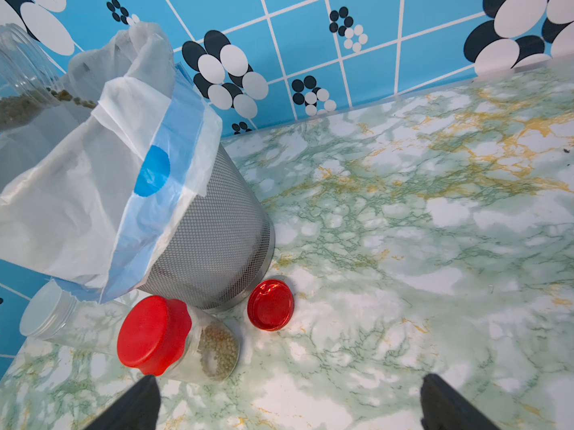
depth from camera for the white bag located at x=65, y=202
19 cm.
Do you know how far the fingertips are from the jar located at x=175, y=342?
20 cm.
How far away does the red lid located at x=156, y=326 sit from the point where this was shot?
26 cm.
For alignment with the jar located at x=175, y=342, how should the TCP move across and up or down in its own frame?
Left: 11 cm / down: 12 cm.
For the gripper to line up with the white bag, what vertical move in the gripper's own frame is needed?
Up: 2 cm.
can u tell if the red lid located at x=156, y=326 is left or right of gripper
Left.
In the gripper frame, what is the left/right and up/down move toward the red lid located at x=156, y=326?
Left: 12 cm / down: 10 cm.
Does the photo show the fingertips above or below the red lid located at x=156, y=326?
Below.
